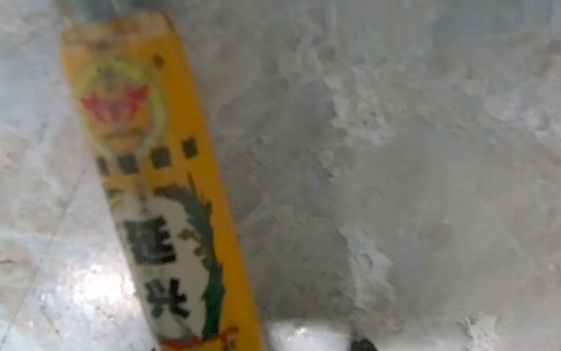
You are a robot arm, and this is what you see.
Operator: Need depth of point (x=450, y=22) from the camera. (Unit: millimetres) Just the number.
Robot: 77
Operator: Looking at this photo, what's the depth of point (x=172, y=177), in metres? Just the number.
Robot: 0.065
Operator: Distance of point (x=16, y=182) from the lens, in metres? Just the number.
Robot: 0.076
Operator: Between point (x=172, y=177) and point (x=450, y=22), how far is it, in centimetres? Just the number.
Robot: 6.5
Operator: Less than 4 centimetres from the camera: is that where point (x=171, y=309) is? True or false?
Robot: False.
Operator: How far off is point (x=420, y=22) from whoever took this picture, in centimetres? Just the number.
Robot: 7.6
